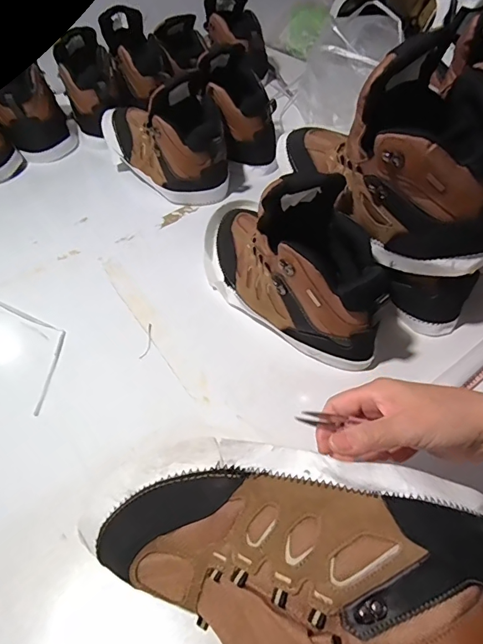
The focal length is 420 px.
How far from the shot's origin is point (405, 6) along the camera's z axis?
0.946 meters

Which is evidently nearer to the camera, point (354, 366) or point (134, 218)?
point (354, 366)

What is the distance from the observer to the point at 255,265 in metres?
0.503

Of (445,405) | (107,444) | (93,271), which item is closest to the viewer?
(445,405)

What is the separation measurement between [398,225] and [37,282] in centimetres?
47.1

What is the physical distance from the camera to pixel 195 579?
29.4 cm

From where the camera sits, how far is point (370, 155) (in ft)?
1.243

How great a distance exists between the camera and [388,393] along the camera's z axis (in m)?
0.307

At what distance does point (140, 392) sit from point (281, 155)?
0.347 meters

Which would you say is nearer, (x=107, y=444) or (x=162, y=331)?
(x=107, y=444)

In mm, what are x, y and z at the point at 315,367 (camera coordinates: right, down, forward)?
(80, 49, 455)

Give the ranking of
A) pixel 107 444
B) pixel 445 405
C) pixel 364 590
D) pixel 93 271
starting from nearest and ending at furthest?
pixel 364 590 < pixel 445 405 < pixel 107 444 < pixel 93 271

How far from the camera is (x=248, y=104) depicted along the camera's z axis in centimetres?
67.6

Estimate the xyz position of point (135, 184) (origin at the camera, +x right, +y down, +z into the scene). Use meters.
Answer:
(-0.189, -0.245, 0.754)

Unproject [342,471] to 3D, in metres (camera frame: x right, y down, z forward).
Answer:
(0.069, 0.102, 0.288)

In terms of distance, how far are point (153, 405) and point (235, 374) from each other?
94 mm

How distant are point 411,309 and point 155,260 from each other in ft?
1.129

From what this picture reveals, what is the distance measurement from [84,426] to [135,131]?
0.538m

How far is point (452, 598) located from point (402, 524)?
45 millimetres

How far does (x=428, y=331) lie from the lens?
48.6cm

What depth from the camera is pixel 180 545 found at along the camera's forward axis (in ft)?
1.001

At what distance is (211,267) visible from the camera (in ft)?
1.862

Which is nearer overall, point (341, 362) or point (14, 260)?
point (341, 362)
